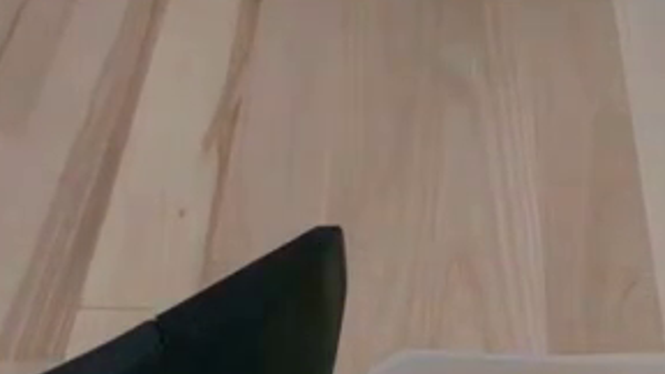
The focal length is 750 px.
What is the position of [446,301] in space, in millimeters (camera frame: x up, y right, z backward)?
(-46, 47, -305)

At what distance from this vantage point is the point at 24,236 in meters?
0.34

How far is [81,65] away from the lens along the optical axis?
38.6cm

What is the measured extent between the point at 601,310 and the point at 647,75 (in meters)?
0.13

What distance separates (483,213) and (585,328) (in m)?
0.07

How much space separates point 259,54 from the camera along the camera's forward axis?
0.38 metres

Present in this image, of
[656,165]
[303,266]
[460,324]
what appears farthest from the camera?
[656,165]

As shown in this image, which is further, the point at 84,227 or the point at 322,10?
the point at 322,10

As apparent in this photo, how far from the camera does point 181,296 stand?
32.0cm

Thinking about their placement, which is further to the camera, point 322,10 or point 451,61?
point 322,10

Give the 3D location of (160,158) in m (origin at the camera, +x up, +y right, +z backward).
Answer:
(0.014, -0.074, -0.354)

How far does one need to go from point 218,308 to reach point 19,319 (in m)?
0.27

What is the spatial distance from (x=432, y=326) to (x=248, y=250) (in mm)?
84

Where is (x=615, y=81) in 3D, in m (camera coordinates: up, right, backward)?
(0.051, 0.139, -0.348)

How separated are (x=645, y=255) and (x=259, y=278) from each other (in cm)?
25.5

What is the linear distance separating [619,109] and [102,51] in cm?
25.3

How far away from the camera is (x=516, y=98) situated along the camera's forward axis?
350mm

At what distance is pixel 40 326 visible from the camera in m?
0.32

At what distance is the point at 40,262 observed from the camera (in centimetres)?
33.5

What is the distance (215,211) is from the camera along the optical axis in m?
0.34

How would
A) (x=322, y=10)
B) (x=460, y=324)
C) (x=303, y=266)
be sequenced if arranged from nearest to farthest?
1. (x=303, y=266)
2. (x=460, y=324)
3. (x=322, y=10)

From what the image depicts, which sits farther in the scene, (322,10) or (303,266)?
(322,10)

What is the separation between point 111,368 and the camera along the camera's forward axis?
7.1 centimetres
